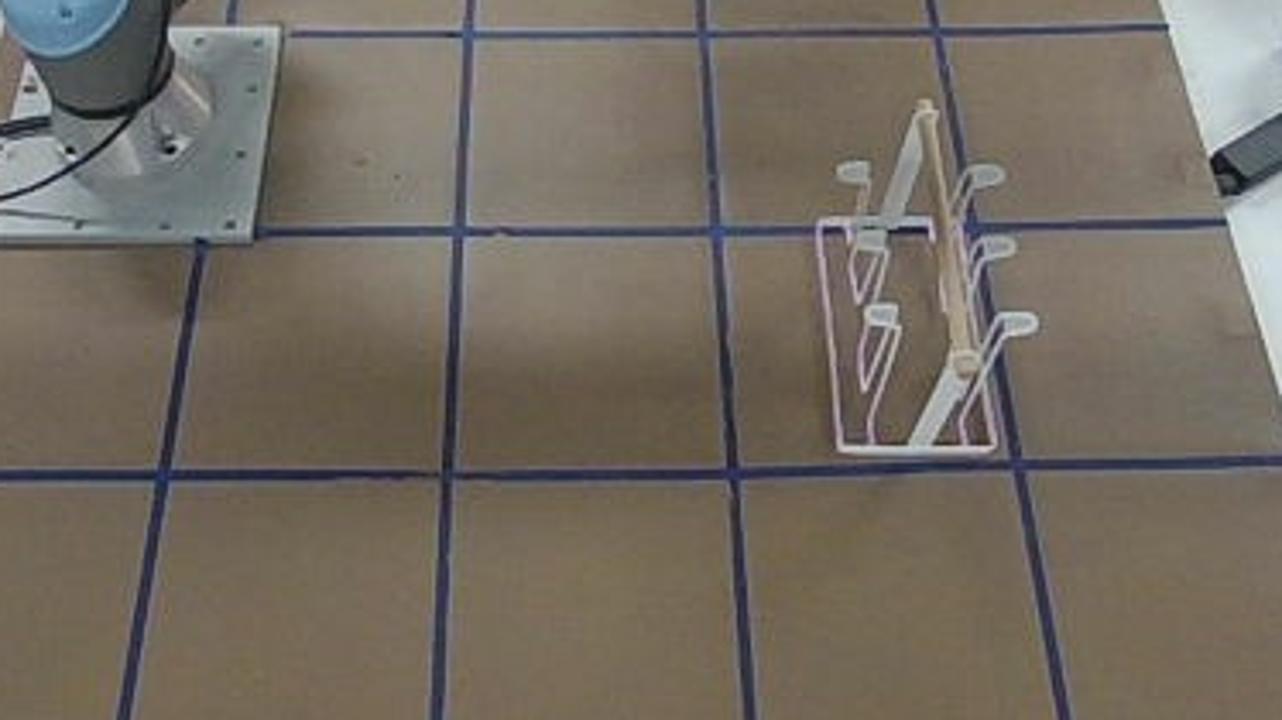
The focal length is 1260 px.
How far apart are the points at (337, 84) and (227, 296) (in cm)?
25.6
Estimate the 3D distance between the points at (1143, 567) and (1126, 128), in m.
0.444
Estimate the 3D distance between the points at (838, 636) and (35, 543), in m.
0.652
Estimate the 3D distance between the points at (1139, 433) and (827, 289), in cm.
28.8
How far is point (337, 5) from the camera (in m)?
1.318
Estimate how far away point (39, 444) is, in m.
1.077
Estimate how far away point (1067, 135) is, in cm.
122.9
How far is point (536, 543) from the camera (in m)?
1.034
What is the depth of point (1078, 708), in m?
0.964
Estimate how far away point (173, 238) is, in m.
1.180
